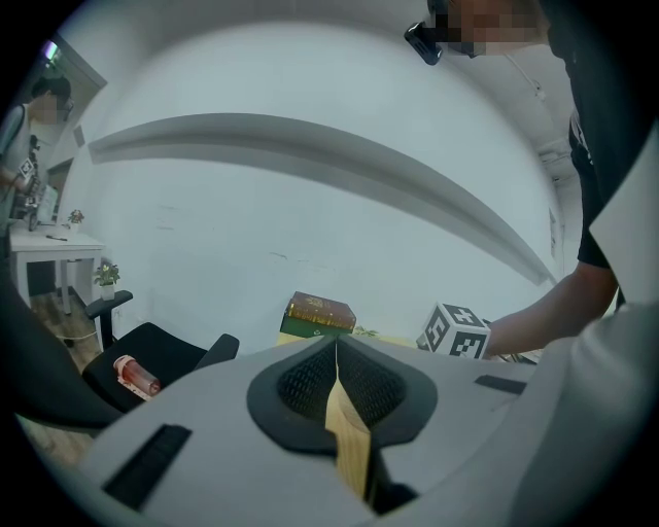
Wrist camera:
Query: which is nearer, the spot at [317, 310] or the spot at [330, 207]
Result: spot at [317, 310]
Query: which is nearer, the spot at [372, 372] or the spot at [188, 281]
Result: spot at [372, 372]
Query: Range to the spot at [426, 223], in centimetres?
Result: 69.8
